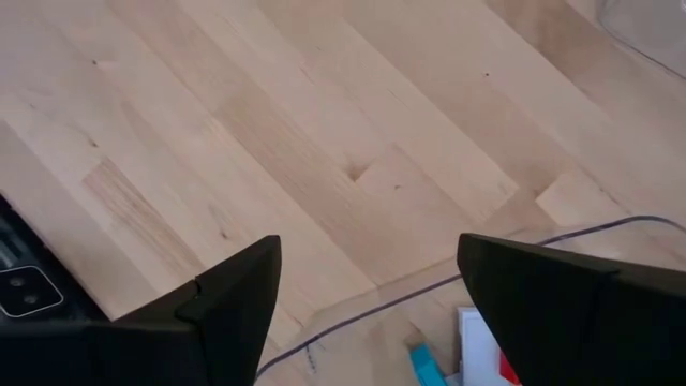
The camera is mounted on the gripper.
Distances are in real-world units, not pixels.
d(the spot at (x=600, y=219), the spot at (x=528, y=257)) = 10.4 inches
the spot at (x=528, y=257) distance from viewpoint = 3.1 inches
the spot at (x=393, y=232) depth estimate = 11.4 inches
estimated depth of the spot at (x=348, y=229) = 11.5 inches
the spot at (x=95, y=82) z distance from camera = 12.4 inches
